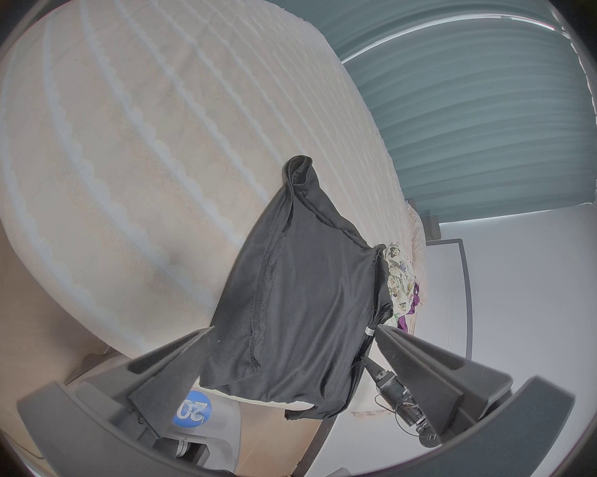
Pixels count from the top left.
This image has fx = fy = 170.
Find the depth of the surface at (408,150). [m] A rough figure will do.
Somewhere near 1.28 metres.
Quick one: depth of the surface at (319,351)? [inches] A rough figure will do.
I'd say 11 inches.
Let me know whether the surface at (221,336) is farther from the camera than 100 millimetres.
yes
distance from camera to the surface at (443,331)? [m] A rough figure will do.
0.89 metres, roughly.
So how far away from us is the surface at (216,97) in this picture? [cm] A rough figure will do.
It's 20 centimetres away.
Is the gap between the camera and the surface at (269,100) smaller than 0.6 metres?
yes
